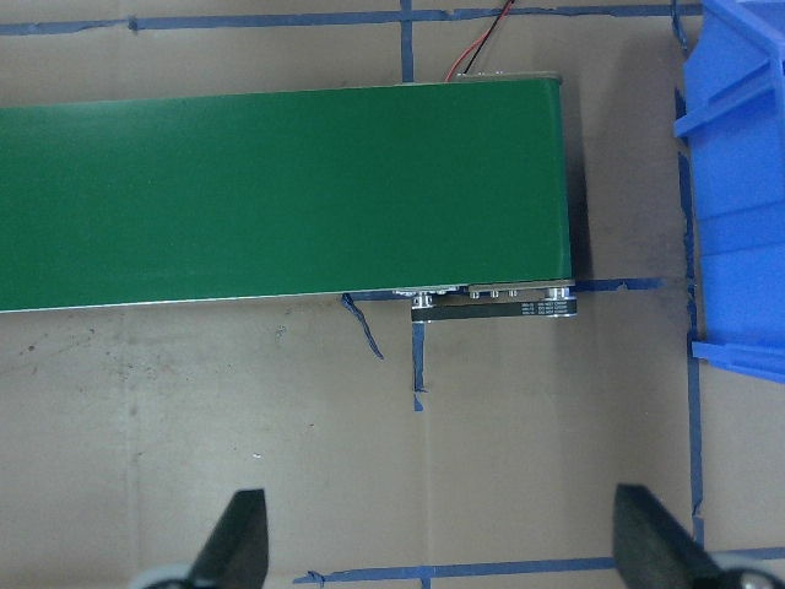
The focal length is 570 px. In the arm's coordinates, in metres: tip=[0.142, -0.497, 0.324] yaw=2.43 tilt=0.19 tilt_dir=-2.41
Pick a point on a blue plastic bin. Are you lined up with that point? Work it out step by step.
Blue plastic bin: pixel (731, 123)
Spot straight below the gripper: (402, 390)
Gap right in the image ≈ 0.248 m
Gap up in the image ≈ 0.199 m
Image right, in the arm's axes = (cos(yaw), sin(yaw)) = (cos(2.43), sin(2.43)) = (-0.757, 0.653)
Image up, in the arm's axes = (-sin(yaw), cos(yaw)) = (-0.653, -0.757)
Move = gap right * image right + gap up * image up = 0.248 * (-0.757, 0.653) + 0.199 * (-0.653, -0.757) = (-0.318, 0.011) m
Target = tip + move = (0.142, -0.497) + (-0.318, 0.011) = (-0.176, -0.486) m
Length of the move = sqrt((-0.318)^2 + 0.011^2) = 0.318 m
Lined up (within 0.02 m)? 0.318 >= 0.02, so no
